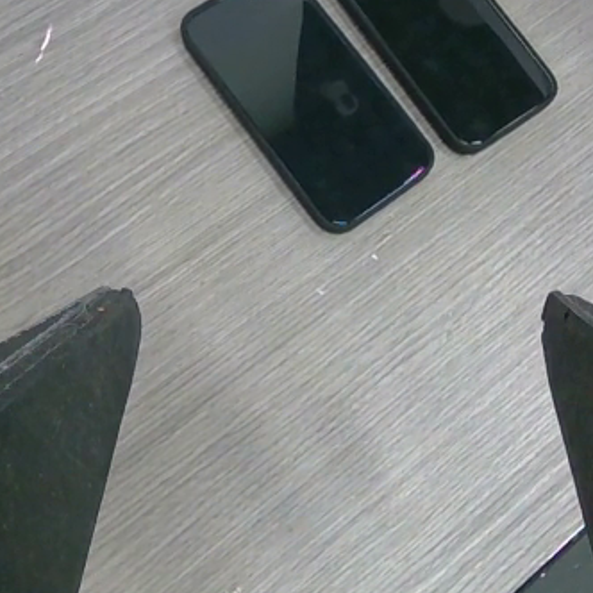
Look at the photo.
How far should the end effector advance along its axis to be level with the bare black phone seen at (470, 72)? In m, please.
0.236 m from the fingertips.
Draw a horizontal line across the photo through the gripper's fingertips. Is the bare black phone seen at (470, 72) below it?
No.
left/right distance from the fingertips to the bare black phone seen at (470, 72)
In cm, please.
Something like 7.1 cm right.
